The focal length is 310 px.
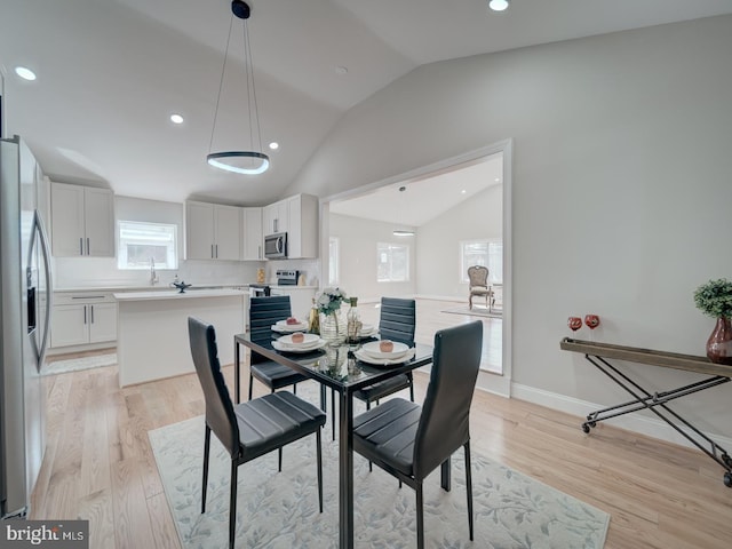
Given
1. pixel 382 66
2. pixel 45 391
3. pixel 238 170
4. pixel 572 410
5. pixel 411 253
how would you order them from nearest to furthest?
pixel 45 391
pixel 572 410
pixel 238 170
pixel 382 66
pixel 411 253

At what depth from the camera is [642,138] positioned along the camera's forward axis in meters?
2.28

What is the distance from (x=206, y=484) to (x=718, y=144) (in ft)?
12.1

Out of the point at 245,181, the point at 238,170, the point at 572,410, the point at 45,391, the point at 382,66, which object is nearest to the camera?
the point at 45,391

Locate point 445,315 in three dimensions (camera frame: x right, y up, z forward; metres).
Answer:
(1.94, -0.99, 7.56)

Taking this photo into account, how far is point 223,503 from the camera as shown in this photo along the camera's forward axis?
1.66 m

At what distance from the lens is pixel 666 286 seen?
87.5 inches

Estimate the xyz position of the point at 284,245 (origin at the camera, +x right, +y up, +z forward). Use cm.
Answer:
(-146, 52, 554)

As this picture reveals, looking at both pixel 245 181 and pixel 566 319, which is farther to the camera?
pixel 245 181

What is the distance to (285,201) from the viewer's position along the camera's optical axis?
18.1ft

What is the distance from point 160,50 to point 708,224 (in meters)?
5.05

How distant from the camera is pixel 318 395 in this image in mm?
3035

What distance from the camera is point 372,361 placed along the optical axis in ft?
5.07

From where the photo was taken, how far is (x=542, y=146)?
271cm

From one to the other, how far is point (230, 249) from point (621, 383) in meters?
6.21

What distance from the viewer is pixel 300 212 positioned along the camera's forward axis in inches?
205

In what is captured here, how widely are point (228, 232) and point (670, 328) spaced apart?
645 cm

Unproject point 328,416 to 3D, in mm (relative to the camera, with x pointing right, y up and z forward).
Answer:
(-314, -1203, 2625)

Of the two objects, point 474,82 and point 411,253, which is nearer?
point 474,82

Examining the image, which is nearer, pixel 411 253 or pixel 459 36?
pixel 459 36

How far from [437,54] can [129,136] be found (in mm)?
4079

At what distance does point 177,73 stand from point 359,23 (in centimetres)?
217

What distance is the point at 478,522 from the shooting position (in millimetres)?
1552
